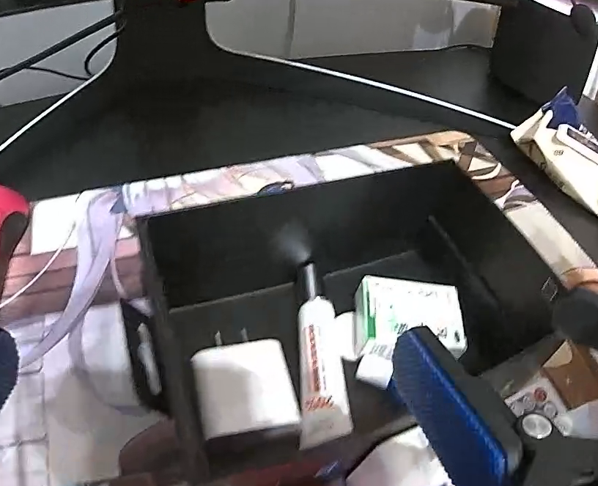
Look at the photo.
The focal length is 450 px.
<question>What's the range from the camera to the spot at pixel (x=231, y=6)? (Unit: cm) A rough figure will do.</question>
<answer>42 cm</answer>
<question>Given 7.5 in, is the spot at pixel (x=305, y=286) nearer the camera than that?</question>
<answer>nope</answer>
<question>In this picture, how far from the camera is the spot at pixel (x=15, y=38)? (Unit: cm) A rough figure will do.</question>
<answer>36 cm</answer>
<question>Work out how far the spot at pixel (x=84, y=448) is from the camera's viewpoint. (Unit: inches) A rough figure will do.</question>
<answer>7 in</answer>
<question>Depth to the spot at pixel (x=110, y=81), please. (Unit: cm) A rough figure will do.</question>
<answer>38 cm</answer>
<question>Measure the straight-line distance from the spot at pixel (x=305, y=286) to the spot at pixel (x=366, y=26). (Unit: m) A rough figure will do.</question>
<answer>0.42 m</answer>
